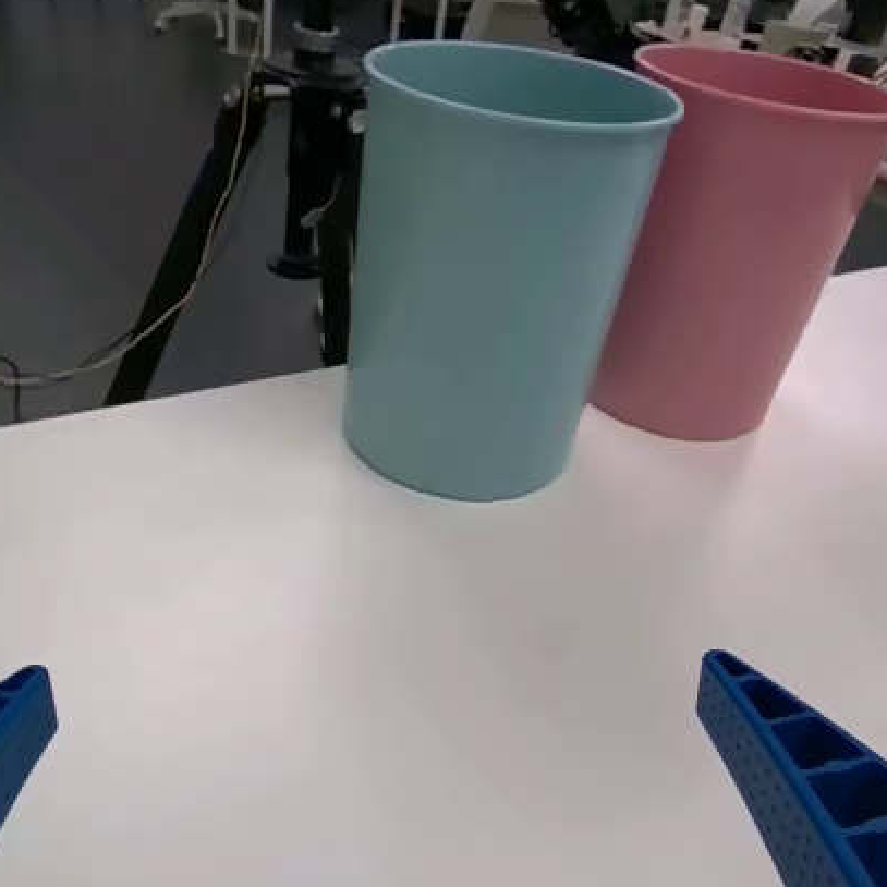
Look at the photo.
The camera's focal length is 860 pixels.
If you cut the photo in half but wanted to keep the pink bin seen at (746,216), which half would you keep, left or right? right
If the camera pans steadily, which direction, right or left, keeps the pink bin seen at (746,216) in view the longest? right
